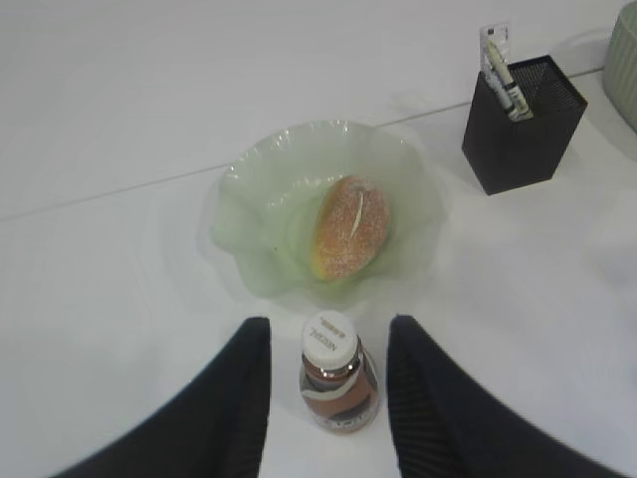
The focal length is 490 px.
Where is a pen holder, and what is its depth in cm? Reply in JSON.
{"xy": [524, 125], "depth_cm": 42.9}
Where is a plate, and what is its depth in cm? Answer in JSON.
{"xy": [239, 215], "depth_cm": 48.4}
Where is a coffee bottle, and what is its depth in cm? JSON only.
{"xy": [339, 383], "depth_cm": 29.8}
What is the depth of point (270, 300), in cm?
47.1
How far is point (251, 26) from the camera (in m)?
0.717
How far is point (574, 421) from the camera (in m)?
0.388
